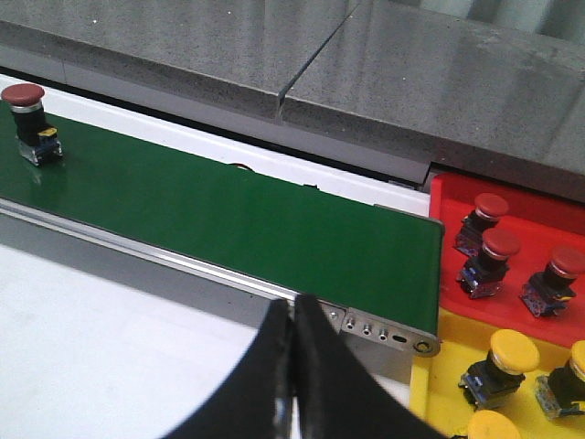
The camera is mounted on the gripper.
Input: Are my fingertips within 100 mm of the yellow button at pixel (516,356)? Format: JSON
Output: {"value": false}
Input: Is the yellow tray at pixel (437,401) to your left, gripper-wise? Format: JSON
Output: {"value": false}
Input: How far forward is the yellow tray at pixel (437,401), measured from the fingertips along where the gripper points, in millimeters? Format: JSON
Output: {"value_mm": 218}
